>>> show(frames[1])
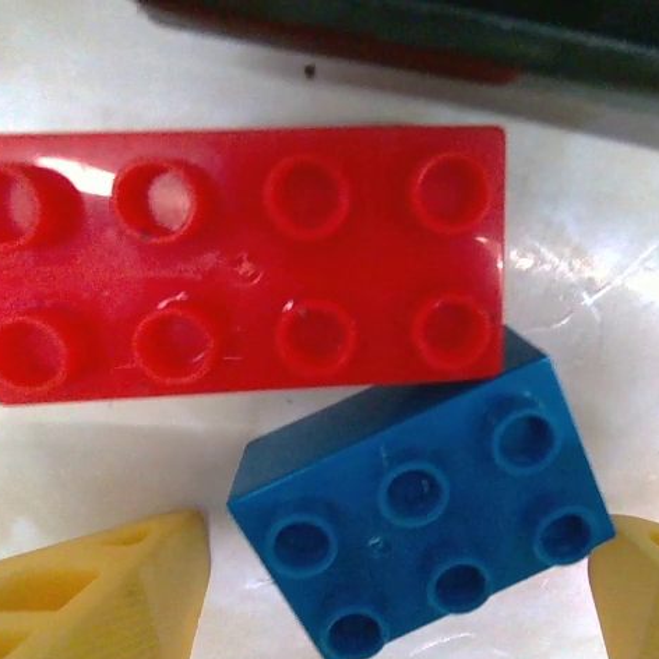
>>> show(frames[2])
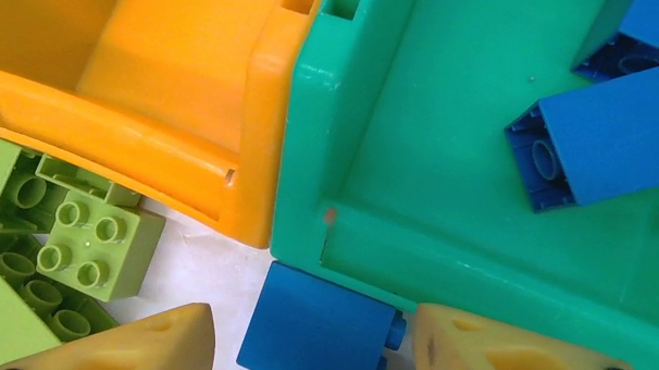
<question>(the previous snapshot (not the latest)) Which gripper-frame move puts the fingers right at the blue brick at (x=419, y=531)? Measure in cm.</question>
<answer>Right: 0.3 cm, up: 1.4 cm, back: 1.2 cm</answer>
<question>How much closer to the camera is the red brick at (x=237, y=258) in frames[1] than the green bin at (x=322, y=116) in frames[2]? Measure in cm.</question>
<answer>2.8 cm</answer>
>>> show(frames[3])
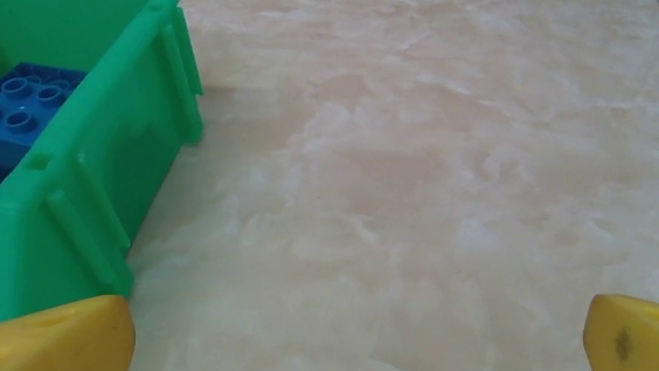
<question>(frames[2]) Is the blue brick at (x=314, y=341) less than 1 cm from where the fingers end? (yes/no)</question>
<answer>No</answer>
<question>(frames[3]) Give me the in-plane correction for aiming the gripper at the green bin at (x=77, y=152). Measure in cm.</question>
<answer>Left: 8.5 cm, up: 1.0 cm</answer>
